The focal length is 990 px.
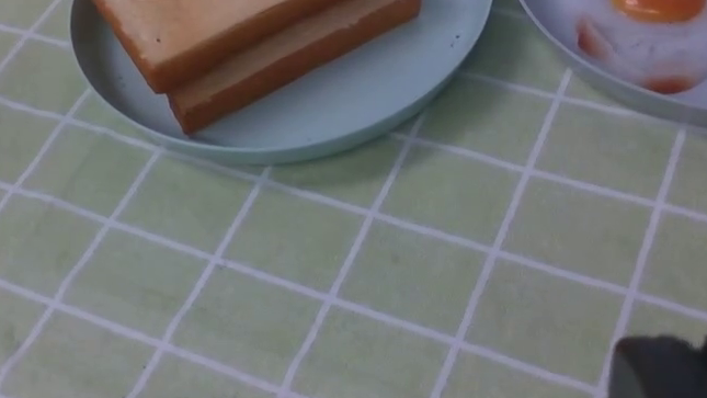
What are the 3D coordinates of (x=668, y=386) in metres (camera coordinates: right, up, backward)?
(0.029, -0.017, -0.094)

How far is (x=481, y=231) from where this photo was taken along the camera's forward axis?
1.212 feet

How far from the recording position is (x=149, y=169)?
0.402m

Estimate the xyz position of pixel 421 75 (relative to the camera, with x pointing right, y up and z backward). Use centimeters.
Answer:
(2.8, 5.2, -41.5)

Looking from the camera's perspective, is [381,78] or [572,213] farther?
[381,78]

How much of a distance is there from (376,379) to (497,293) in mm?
53

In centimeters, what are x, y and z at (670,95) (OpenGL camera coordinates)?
(12.3, 4.0, -39.7)

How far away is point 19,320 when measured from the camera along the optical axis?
0.364 m

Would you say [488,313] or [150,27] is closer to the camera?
[488,313]

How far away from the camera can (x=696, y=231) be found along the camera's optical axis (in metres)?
0.362

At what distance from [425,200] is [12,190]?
169 mm

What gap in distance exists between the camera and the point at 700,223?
1.194ft

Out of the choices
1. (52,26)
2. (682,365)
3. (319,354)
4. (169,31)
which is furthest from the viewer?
(52,26)

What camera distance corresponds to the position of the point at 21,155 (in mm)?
413

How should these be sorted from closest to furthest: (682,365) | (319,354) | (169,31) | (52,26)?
(682,365) → (319,354) → (169,31) → (52,26)

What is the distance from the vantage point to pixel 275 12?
39.6 centimetres

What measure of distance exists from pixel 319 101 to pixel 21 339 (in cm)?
15.1

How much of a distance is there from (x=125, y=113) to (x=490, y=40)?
0.157 m

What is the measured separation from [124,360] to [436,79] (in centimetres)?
15.8

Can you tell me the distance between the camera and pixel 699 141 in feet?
1.263

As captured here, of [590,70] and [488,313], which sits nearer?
[488,313]

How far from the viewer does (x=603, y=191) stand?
0.376m

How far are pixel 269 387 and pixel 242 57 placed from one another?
139 mm
